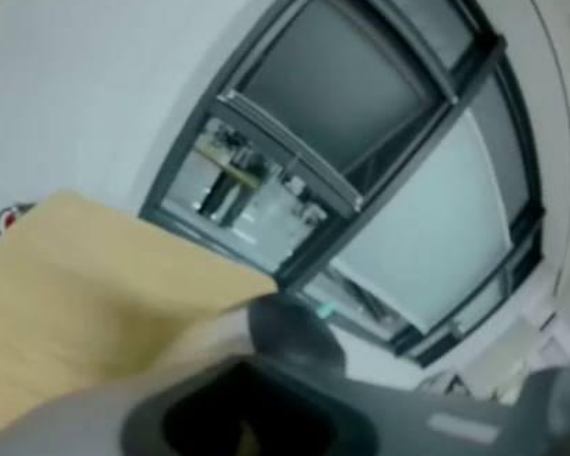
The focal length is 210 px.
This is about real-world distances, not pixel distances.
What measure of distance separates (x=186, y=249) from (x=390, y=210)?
1088mm

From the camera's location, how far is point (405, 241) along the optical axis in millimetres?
1271

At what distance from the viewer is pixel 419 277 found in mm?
1426

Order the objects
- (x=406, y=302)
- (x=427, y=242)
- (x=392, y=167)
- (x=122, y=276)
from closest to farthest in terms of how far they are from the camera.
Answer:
(x=122, y=276) → (x=392, y=167) → (x=427, y=242) → (x=406, y=302)

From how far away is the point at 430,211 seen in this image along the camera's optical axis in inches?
47.56

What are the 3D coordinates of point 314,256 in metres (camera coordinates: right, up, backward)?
(0.163, -0.155, -1.160)

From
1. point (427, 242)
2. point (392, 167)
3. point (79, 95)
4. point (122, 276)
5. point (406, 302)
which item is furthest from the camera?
point (406, 302)

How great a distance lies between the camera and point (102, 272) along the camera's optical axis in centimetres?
25.5

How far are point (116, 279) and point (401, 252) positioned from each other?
1.452m

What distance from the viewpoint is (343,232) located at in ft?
3.581

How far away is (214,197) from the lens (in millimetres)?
1795

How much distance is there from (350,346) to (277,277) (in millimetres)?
773

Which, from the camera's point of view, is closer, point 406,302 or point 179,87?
point 179,87

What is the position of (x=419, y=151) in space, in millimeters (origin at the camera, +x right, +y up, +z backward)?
(666, 377, -976)

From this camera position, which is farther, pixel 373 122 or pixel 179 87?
pixel 373 122

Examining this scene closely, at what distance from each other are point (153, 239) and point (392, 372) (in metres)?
2.131

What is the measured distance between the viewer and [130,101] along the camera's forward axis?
0.470 meters

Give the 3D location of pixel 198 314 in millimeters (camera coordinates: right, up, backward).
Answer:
(-152, -155, -336)

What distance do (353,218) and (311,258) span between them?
305 millimetres

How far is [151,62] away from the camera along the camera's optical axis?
44.3 cm

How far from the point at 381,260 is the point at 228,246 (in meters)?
0.957

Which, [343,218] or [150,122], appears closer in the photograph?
[150,122]

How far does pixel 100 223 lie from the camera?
12.69 inches
